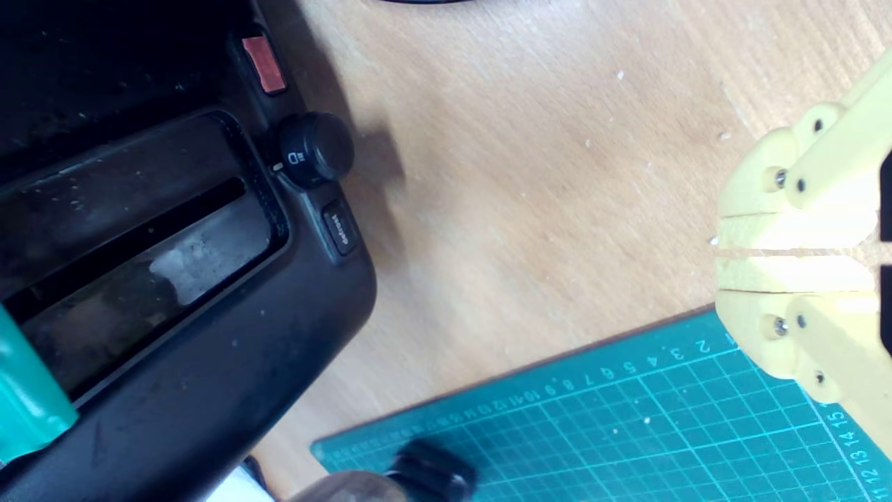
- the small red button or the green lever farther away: The small red button
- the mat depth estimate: 31.0 centimeters
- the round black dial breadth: 3.3 centimeters
